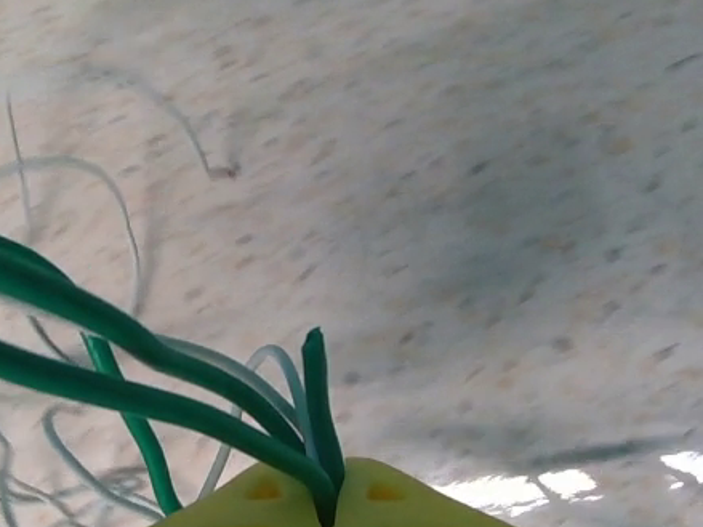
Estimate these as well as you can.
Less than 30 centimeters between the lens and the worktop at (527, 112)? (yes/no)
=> Yes
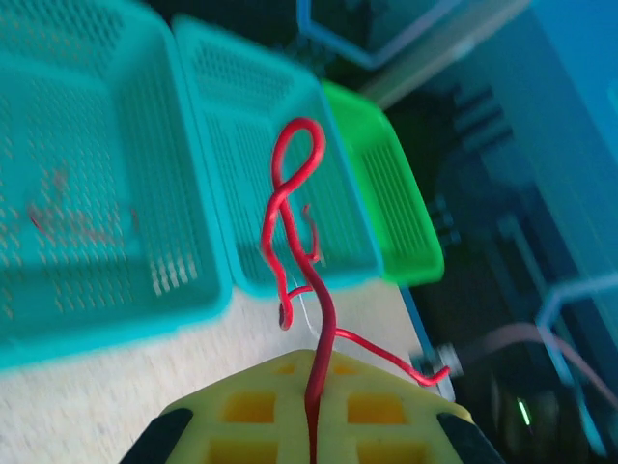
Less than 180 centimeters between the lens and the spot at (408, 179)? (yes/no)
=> Yes
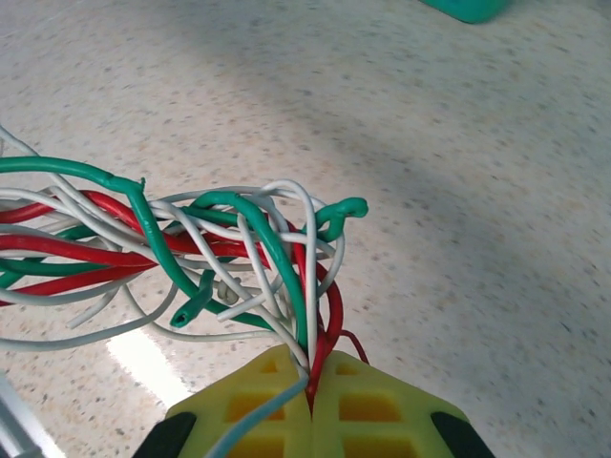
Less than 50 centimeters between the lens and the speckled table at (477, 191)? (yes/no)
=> Yes
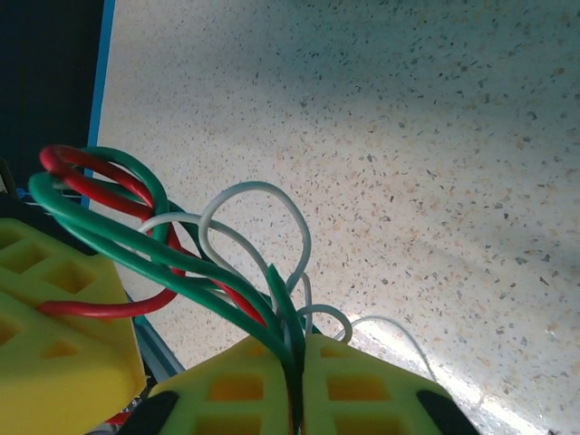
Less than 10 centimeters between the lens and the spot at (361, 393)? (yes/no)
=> Yes
